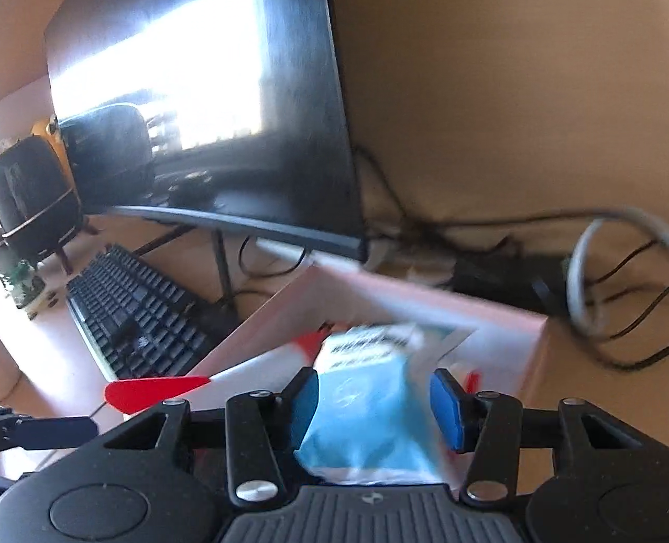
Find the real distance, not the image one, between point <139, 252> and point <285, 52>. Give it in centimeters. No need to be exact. 48 centimeters
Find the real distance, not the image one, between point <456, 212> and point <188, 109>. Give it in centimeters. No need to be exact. 28 centimeters
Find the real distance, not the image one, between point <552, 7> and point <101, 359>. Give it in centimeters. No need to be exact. 53 centimeters
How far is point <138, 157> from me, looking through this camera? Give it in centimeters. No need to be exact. 45 centimeters
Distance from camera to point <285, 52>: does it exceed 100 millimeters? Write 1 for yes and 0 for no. 1
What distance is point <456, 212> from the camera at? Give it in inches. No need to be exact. 15 inches
